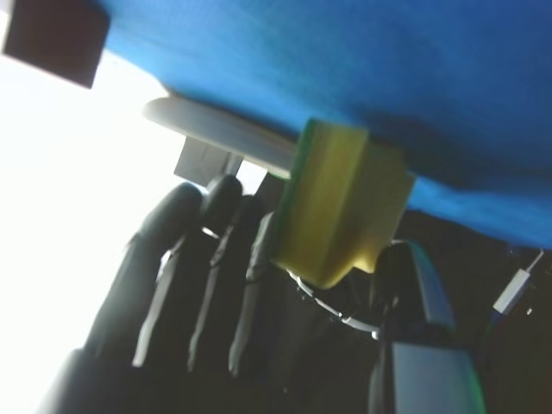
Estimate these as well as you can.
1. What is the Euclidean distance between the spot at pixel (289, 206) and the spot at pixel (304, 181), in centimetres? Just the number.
1.3
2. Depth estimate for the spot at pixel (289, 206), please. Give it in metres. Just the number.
0.134
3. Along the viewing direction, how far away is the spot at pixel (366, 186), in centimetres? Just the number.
13.8
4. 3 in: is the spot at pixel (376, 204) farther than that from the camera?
yes
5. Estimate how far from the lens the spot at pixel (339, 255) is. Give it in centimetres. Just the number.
13.9
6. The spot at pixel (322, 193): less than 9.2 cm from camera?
no
